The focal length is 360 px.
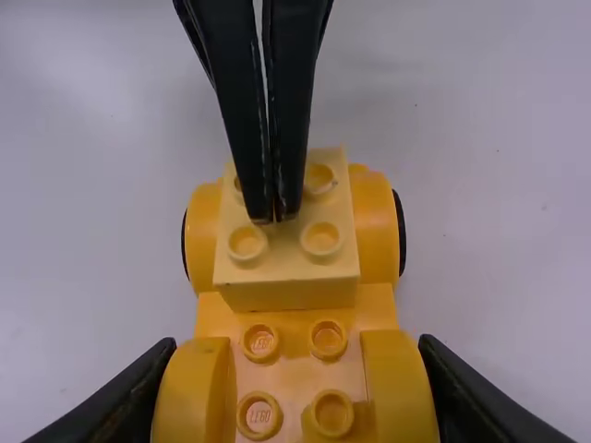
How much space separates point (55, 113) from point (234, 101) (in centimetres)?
15.4

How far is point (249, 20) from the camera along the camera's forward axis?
0.064 meters

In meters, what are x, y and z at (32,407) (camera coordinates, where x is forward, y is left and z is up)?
(0.106, 0.078, -0.054)

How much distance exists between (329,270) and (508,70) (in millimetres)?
145

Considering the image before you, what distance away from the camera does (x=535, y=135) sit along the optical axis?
0.141m

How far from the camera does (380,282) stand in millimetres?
95

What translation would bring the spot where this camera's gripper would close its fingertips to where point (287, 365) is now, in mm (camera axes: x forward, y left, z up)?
(-11, 3, 3)

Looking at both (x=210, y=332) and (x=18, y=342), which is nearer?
(x=210, y=332)

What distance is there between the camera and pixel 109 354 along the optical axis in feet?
0.372

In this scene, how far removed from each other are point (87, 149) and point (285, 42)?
0.133m

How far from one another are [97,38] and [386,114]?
170 mm

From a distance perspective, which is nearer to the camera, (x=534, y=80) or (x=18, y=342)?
(x=18, y=342)

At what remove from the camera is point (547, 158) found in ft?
0.444

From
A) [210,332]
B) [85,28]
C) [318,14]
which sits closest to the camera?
[318,14]

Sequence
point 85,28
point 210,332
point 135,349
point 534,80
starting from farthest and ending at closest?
point 85,28 > point 534,80 > point 135,349 > point 210,332

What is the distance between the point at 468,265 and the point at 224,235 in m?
0.081

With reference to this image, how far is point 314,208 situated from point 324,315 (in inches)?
1.05

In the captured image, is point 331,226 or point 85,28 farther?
point 85,28

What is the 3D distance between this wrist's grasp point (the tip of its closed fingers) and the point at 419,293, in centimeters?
4.4

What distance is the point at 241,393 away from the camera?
0.266ft

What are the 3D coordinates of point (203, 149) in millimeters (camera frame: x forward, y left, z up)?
(152, 39, 32)

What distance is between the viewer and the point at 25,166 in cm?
16.0

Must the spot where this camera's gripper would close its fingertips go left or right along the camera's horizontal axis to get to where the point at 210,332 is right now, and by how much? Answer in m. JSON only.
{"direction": "left", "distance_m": 0.022}

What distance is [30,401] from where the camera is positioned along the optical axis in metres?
0.107

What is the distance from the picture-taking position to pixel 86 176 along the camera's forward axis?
0.504 ft

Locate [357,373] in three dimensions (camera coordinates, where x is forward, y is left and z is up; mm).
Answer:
(81, -14, -33)

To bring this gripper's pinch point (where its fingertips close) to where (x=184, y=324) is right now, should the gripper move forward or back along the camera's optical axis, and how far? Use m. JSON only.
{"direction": "forward", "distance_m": 0.021}
